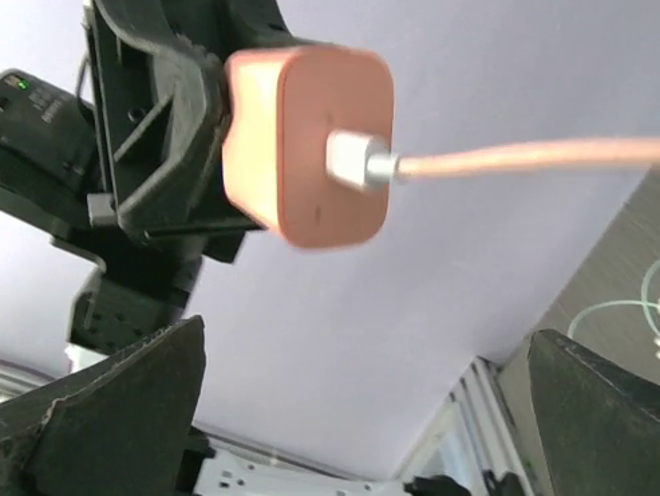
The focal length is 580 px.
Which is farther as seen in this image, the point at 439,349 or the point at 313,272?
the point at 439,349

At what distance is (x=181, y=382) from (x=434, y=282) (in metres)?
0.666

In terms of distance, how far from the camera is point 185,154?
0.161 meters

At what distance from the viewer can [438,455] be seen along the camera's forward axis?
0.809 m

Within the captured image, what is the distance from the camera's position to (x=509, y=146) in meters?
0.709

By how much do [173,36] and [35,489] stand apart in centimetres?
14.1

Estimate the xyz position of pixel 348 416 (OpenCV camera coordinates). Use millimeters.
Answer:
(30, 256, 871)

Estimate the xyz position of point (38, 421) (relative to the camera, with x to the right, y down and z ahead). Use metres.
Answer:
(-0.041, 0.025, 0.085)

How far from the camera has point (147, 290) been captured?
0.339 metres

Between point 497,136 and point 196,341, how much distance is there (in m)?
0.620

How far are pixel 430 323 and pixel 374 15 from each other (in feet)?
1.333

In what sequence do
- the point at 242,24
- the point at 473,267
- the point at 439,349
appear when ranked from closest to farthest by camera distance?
the point at 242,24, the point at 473,267, the point at 439,349

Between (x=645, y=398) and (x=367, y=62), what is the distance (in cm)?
8.2

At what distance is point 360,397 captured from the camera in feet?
2.811

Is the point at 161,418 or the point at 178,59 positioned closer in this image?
the point at 161,418

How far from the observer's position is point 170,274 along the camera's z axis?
13.33 inches

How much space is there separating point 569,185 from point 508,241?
10.5 centimetres

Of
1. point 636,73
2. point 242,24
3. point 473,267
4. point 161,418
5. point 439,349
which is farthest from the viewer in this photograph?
point 439,349

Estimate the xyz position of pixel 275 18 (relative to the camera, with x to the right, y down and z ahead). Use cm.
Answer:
(-2.0, -8.8, 22.7)

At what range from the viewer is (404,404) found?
862 mm

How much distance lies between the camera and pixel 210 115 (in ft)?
0.469

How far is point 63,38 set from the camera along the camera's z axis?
0.651m

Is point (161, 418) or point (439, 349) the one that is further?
point (439, 349)
